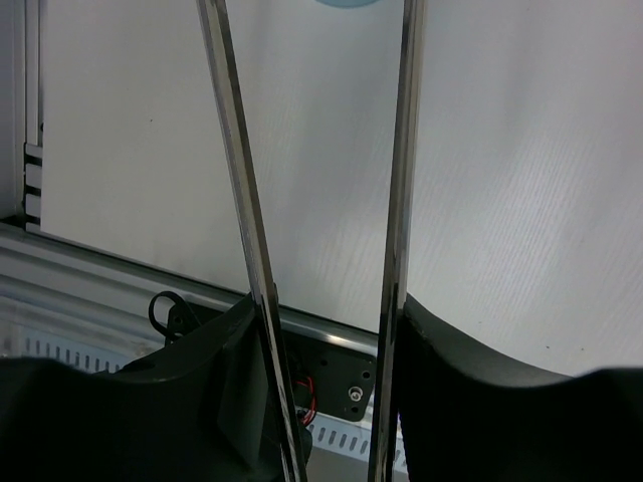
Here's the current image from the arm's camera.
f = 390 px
Tell me the distance from the viewpoint to the point at (371, 173). (Unit: millimeters) No need to be exact.
I'd estimate 311 mm.
how about the point at (315, 50), is it farther than 130 mm from the camera
(Y/N)
Y
Now find how far the point at (341, 56) is from the point at (371, 173). (Unit: millimeters) No need to be exact.
About 89 mm, straight-line.
